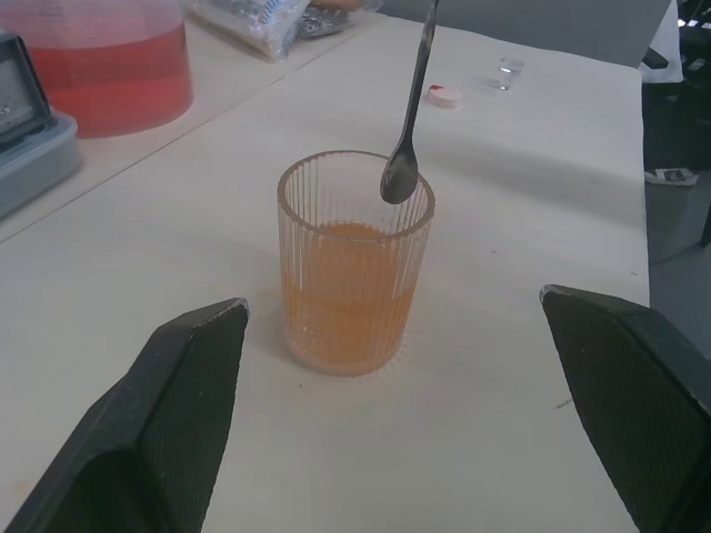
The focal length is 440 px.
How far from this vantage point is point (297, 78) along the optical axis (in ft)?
1.650

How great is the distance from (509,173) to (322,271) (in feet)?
0.875

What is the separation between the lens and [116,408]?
60 mm

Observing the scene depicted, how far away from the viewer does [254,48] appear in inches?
21.10

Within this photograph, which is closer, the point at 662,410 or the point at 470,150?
the point at 662,410

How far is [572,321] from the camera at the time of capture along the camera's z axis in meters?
0.089

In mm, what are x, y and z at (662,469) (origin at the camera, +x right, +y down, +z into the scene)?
(45, 30, 64)

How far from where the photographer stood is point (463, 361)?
0.242 meters

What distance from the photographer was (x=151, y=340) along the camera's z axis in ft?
0.241

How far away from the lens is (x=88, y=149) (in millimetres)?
368

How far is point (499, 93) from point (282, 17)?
27.2 cm

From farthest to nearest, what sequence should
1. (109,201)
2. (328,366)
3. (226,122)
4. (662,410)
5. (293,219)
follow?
(226,122), (109,201), (328,366), (293,219), (662,410)

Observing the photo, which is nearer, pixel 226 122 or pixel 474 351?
pixel 474 351

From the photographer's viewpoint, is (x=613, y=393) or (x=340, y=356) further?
(x=340, y=356)

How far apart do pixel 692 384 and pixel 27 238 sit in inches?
14.04

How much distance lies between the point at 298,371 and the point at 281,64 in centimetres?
42.6

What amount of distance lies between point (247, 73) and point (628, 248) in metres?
0.429

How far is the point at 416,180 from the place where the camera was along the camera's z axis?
20.3cm

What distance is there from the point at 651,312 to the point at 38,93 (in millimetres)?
389

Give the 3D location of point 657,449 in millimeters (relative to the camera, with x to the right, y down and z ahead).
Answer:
(45, 27, 65)

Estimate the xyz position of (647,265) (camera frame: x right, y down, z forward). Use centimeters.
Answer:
(20.9, -0.2, 31.0)

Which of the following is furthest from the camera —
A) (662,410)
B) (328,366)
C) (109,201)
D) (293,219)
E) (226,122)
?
(226,122)

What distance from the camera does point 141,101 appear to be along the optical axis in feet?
1.231
